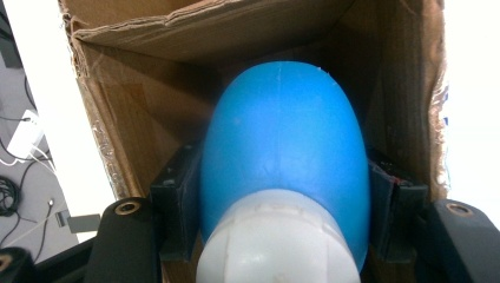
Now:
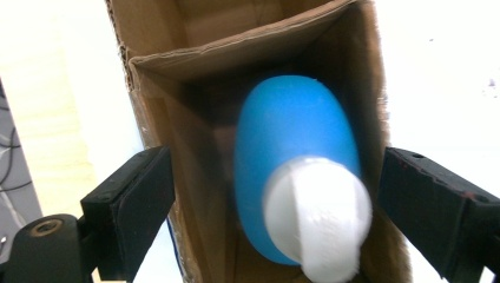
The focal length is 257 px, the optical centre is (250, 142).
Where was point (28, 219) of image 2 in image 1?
hidden
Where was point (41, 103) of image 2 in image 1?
[50, 86]
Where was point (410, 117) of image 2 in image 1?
[453, 118]
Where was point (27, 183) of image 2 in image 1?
hidden
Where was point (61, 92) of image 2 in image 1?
[67, 76]
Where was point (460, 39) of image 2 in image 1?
out of view
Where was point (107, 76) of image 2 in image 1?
hidden
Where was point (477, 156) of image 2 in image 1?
out of view
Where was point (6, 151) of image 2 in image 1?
hidden
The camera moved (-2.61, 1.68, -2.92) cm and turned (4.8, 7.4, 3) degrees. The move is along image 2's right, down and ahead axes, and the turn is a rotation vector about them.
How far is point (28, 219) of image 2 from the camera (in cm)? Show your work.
Match in image 1: hidden, so can't triangulate
Depth by eye ~ 100.7 cm
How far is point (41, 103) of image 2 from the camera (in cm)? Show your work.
Match in image 1: (50, 86)
Lens distortion: small
Without the rotation = (50, 86) rotated by (-4.8, -7.4, -3) degrees = (-9, 115)
Disparity in x = -9 - 41 = -50 px
Pixels from centre = -9 - 250 = -259 px
Depth = (focal length * move right - pixels from centre * move ahead) / disparity = (257 * (-2.61) - (-259) * (-2.92)) / (-50) = (-670.77 - 756.28) / (-50) = -1427.05 / (-50) = 28.5 cm
